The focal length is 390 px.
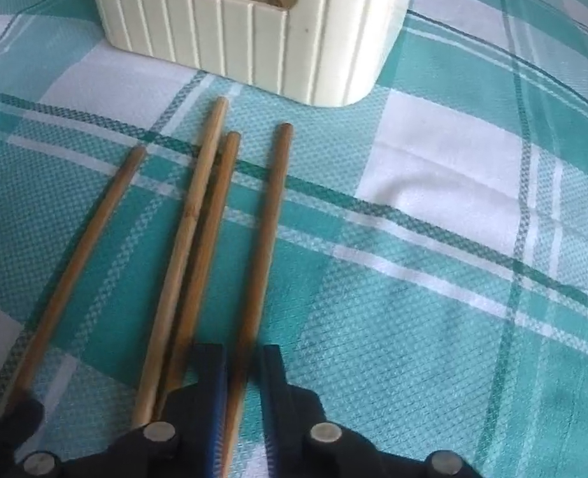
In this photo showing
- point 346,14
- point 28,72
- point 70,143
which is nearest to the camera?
point 346,14

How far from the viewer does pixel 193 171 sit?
0.508 feet

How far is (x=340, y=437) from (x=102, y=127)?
0.532 ft

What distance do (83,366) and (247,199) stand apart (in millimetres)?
88

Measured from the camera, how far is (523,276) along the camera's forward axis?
0.149m

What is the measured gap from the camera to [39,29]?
0.656 ft

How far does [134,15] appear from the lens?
162 millimetres

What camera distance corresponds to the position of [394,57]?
20.4 centimetres

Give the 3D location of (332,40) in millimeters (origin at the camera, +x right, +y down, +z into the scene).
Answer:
(17, -79, 142)

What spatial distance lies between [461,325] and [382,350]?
0.112 ft

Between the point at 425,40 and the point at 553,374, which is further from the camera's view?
the point at 425,40

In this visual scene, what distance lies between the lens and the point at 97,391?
113 millimetres

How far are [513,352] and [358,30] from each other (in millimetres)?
140

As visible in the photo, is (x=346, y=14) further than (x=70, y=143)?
No

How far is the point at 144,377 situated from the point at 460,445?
11.3 centimetres

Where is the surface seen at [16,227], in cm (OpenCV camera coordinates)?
(-11.6, -0.6, 13.5)

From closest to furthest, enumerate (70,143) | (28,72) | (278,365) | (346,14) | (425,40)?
(278,365) < (346,14) < (70,143) < (28,72) < (425,40)

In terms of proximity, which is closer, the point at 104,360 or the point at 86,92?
the point at 104,360

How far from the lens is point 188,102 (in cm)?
17.2

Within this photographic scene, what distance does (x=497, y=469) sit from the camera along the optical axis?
113 millimetres

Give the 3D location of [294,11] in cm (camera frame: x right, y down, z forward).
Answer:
(0.3, -8.8, 13.3)

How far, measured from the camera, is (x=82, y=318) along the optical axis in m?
0.123

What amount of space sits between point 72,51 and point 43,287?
0.151 meters
